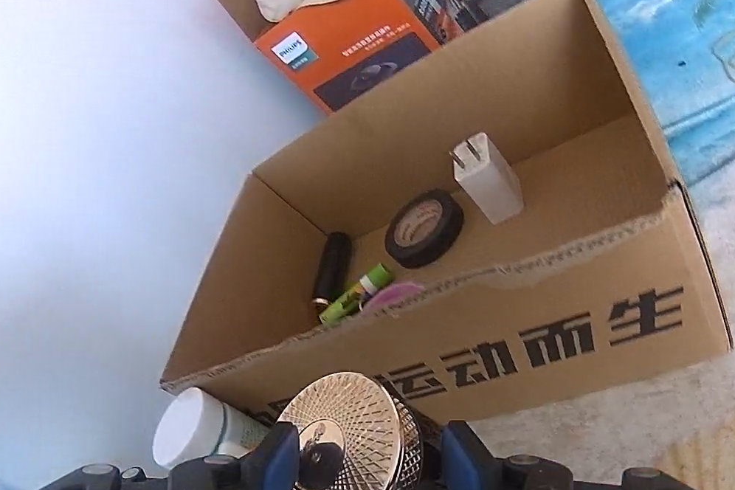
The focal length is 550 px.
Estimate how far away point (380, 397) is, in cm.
14.2
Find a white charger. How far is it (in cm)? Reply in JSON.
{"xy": [488, 177], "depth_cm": 34.6}
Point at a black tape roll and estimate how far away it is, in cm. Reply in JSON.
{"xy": [425, 229], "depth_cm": 41.6}
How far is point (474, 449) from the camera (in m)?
0.11
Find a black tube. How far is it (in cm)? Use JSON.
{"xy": [333, 269], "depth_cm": 46.0}
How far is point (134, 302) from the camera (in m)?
1.00
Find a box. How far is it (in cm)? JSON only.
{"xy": [506, 358], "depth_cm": 23.7}
